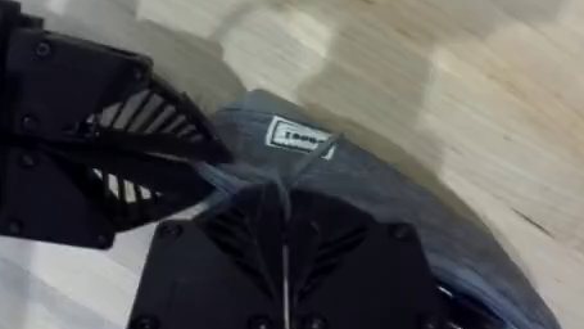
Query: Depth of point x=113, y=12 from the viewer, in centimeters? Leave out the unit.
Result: 28.6
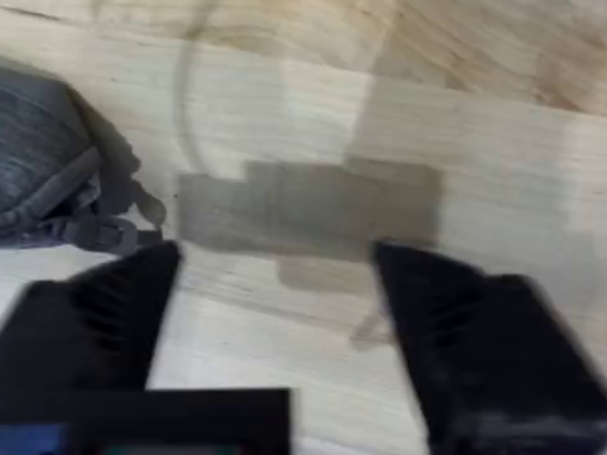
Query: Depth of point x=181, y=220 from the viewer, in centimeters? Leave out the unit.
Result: 23.7
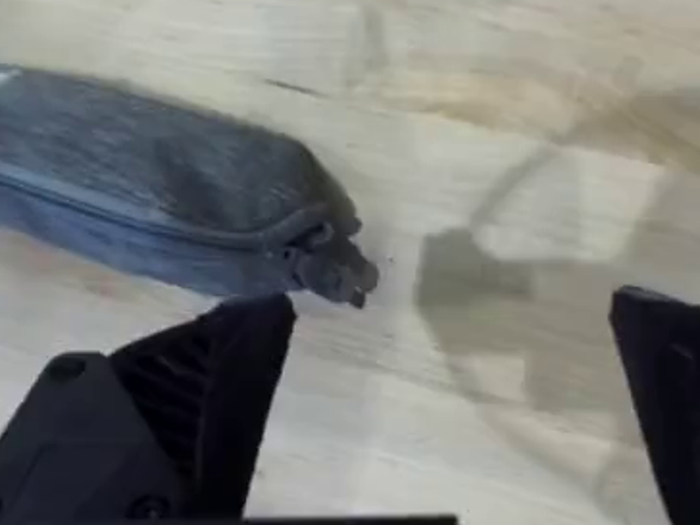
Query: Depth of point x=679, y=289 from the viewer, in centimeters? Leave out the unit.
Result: 31.7
